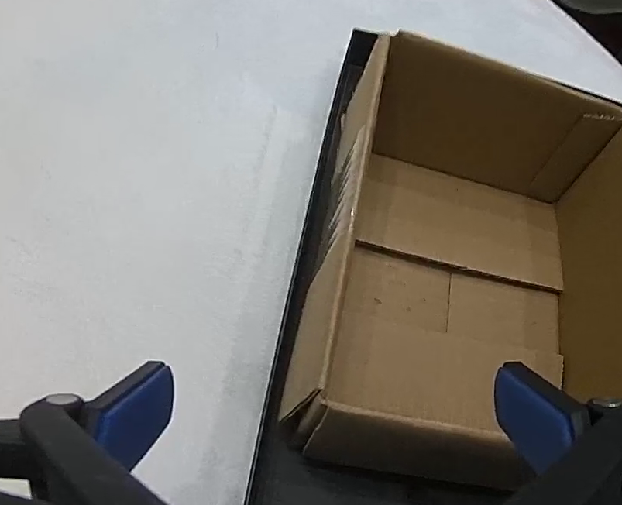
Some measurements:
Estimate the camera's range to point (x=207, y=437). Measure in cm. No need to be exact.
26 centimeters.
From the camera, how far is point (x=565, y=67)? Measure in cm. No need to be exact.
43 centimeters.
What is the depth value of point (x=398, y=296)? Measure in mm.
300 millimeters.
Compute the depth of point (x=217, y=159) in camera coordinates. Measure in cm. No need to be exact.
34 centimeters.
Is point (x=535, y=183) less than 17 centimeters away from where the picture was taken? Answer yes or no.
No.
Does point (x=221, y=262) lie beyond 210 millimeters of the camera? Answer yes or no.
Yes.
